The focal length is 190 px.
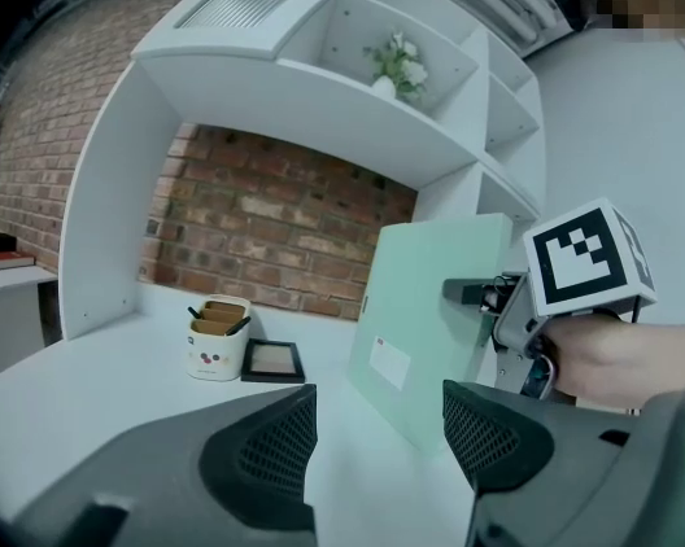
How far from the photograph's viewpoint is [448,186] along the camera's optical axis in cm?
39.3

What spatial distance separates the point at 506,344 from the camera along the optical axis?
0.107 meters

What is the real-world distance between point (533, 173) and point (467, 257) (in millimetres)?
545

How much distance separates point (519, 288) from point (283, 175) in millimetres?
587

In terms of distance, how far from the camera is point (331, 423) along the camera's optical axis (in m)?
0.246

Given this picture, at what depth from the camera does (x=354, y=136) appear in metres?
0.382

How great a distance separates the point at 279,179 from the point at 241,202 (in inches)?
4.73

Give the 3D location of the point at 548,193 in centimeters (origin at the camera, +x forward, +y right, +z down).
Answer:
(36.2, 57.5, -25.0)

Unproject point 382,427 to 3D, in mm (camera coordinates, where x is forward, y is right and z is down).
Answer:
(248, 54, 239)

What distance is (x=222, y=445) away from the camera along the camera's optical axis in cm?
3.9

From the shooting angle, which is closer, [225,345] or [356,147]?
[225,345]

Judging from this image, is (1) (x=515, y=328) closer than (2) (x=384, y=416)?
Yes

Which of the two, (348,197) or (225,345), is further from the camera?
(348,197)

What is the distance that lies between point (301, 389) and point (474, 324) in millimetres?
180

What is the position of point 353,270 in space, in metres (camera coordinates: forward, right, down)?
(0.590, 0.033, -0.010)

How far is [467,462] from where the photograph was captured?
4.7 cm

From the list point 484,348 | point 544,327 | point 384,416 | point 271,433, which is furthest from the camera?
point 384,416

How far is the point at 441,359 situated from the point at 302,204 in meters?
0.510

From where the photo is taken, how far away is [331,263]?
57.5cm

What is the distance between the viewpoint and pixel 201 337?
26.7 cm

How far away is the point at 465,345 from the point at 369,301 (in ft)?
0.555

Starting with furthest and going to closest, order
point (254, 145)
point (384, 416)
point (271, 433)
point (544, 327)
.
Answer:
point (254, 145), point (384, 416), point (544, 327), point (271, 433)

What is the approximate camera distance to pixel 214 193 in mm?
495
